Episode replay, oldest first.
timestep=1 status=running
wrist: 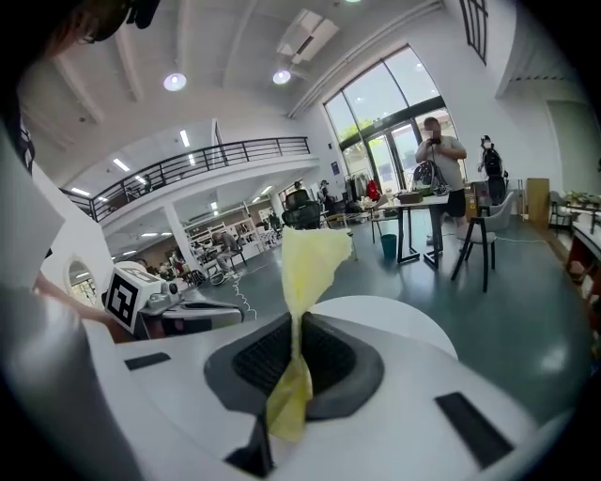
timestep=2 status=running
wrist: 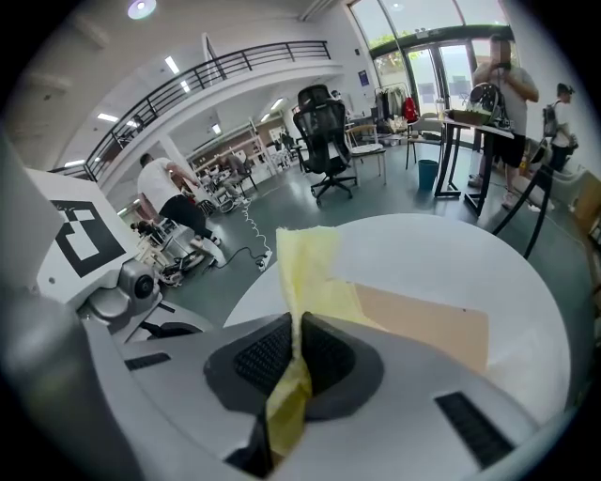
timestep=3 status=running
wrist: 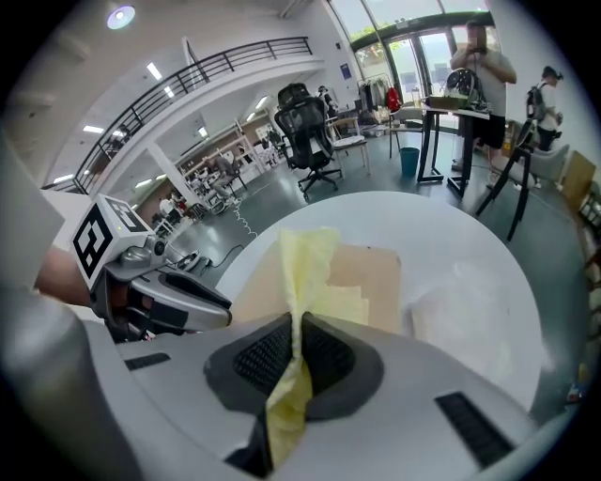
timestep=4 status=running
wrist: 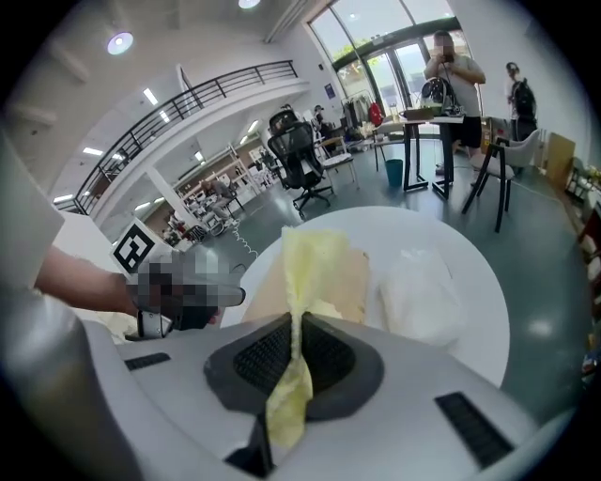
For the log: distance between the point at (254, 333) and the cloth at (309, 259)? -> 0.06 m
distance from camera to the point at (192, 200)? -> 3.21 m
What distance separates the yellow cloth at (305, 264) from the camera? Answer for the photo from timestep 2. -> 0.11 m
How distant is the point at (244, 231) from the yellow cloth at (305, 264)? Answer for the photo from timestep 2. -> 1.89 m
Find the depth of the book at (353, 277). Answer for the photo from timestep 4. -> 0.18 m
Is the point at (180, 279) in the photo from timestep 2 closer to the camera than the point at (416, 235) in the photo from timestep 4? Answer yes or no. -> no
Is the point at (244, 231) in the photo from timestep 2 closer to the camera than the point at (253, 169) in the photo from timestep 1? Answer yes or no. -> yes
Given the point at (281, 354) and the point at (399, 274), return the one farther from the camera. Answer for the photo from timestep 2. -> the point at (399, 274)
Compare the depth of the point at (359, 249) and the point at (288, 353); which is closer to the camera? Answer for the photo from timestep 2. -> the point at (288, 353)
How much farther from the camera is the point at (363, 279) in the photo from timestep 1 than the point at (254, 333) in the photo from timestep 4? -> 1.49 m
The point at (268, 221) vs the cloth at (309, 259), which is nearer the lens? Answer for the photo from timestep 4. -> the cloth at (309, 259)
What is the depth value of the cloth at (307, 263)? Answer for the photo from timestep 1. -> 0.11 m
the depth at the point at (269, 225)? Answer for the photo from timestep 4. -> 2.05 m
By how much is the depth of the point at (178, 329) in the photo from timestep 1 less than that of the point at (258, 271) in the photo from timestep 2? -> 1.11 m
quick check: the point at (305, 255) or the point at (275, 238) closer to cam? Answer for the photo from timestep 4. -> the point at (305, 255)
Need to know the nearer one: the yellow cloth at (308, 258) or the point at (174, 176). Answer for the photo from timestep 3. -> the yellow cloth at (308, 258)
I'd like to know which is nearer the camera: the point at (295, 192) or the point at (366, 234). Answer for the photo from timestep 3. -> the point at (366, 234)
